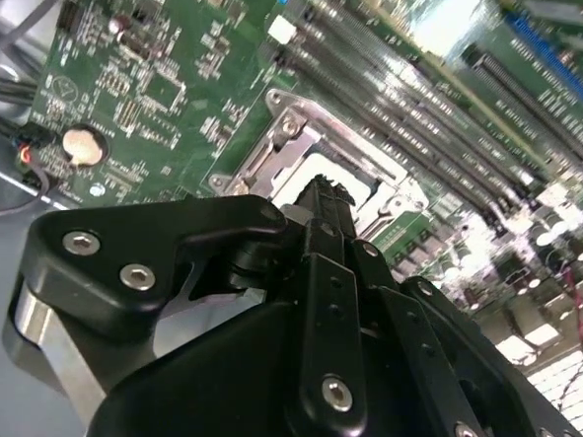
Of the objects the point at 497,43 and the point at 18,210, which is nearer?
the point at 497,43

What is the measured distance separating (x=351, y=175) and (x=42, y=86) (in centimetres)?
15.7

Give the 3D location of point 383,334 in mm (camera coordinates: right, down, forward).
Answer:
(21, 27, 90)

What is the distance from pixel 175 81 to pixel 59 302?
141 mm

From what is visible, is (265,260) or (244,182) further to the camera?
(244,182)

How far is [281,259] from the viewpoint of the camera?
11.2 cm

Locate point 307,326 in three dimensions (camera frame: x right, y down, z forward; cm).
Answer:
(0.3, 2.1, 7.4)

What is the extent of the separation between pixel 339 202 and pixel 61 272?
0.332 feet

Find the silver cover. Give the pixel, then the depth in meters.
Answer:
(286, 130), 0.187 meters

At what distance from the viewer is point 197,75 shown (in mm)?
182

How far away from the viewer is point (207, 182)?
0.698 feet

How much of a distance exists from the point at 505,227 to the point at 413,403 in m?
0.154

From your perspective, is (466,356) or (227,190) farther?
(227,190)

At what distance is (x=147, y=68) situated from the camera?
0.597 feet

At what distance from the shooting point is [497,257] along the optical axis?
226 mm

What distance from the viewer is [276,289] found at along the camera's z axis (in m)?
0.110

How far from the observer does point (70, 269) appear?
0.217 feet

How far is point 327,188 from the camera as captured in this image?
0.501 feet
